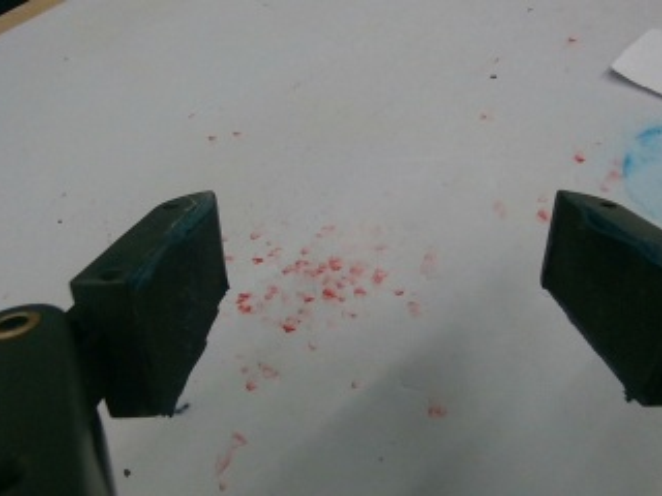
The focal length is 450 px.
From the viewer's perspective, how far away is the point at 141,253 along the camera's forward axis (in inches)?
3.18

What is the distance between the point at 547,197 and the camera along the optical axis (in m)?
0.151

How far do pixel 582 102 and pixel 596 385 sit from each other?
0.113 metres

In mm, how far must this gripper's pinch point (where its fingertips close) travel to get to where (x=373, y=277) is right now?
46

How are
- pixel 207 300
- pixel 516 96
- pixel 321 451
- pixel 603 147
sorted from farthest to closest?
pixel 516 96
pixel 603 147
pixel 321 451
pixel 207 300

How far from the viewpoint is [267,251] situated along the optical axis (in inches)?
6.61

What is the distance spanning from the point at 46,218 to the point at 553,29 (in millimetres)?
244

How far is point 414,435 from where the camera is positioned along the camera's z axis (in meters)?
0.121

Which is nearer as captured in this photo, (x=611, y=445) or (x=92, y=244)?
(x=611, y=445)

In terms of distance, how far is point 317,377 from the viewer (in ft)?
0.450

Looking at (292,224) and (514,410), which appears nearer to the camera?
(514,410)

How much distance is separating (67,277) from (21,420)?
0.146 meters

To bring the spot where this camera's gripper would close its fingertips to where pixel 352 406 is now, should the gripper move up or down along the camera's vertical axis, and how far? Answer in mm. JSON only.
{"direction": "down", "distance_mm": 50}

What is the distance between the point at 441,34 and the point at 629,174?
0.375ft

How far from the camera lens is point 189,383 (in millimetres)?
146

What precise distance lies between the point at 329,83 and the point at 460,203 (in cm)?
9.5

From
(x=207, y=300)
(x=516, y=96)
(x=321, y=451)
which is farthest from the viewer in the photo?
(x=516, y=96)

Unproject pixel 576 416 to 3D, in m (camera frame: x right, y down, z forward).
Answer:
(0.065, 0.045, 0.113)

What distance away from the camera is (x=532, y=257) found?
0.141 m

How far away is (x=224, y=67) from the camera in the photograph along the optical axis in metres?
0.241

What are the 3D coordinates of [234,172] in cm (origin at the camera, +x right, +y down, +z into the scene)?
(-4.1, -3.2, 19.5)

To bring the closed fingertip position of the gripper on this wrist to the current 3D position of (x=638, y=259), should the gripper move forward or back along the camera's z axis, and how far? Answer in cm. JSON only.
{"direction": "back", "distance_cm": 3.3}

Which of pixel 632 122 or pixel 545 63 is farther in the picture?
pixel 545 63

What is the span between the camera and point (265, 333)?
149 mm

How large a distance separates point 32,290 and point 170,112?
0.103 meters

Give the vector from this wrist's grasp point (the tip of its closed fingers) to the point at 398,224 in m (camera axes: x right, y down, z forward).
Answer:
(0.012, -0.004, 0.053)

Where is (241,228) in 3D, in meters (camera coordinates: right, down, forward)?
(-0.034, -0.008, 0.177)
